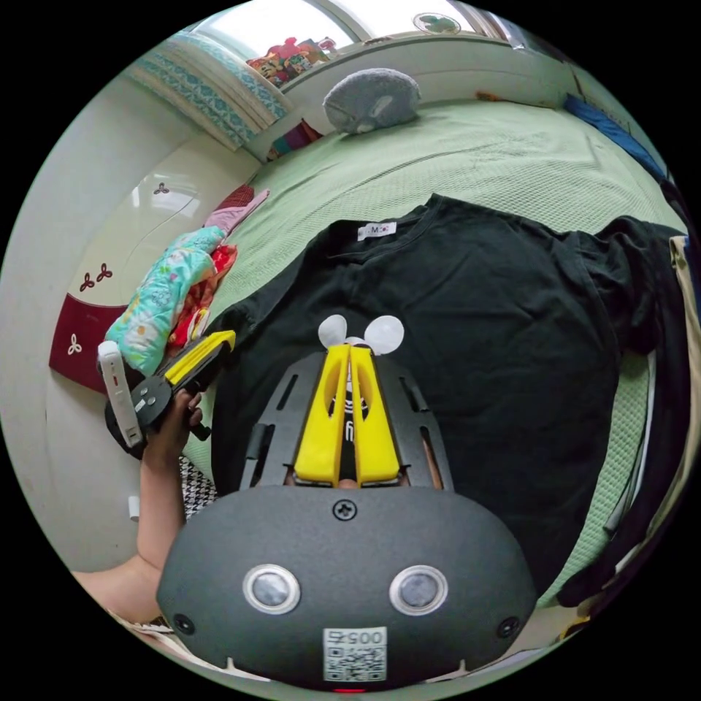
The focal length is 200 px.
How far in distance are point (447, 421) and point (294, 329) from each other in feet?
0.856

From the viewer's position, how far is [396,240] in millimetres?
283

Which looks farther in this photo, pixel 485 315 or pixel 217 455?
pixel 217 455

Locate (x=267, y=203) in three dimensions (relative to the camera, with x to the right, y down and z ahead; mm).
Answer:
(-366, -648, 695)

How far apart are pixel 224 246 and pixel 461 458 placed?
1.081 m

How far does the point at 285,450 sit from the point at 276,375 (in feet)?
0.905

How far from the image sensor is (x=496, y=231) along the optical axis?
21.3cm

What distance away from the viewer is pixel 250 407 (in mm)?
333

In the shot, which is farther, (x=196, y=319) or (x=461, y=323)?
(x=196, y=319)

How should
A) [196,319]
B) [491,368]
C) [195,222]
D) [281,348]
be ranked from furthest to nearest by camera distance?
[195,222] → [196,319] → [281,348] → [491,368]

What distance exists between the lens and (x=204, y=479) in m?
0.580

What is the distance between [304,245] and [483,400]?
435mm

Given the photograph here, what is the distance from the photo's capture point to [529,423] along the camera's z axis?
0.144m

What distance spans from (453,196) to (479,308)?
22.7 cm

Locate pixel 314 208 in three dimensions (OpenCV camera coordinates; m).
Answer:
(-0.101, -0.384, 0.455)

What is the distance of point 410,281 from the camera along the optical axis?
0.257 metres

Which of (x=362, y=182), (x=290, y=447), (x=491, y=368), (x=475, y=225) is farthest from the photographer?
(x=362, y=182)

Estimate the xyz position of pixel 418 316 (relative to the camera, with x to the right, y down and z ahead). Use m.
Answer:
(0.081, -0.046, 0.239)

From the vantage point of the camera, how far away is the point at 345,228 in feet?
1.044

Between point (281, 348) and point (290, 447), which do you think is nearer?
point (290, 447)

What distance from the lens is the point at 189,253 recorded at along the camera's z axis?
542 mm

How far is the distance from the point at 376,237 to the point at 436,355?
0.215 m

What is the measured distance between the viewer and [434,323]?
227mm
